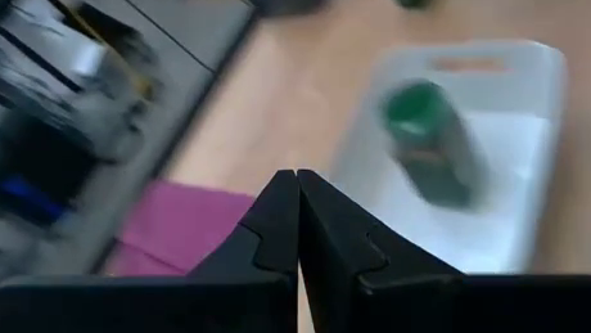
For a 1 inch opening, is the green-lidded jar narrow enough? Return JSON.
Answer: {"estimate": false}
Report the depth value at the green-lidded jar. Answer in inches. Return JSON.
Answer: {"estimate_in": 10.7}
